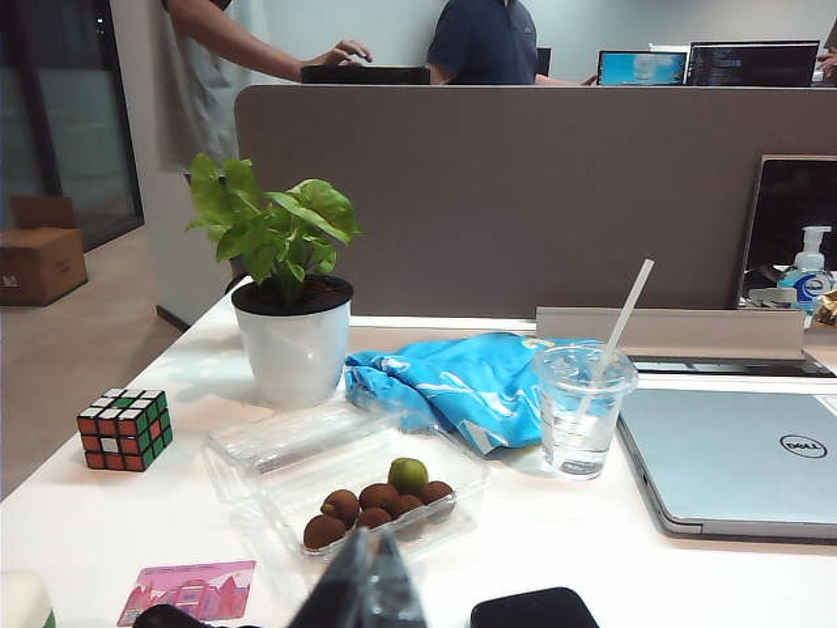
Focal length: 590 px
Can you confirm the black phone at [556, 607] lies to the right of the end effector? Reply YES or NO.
YES
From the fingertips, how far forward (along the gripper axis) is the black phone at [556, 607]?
That'd be 198 mm.
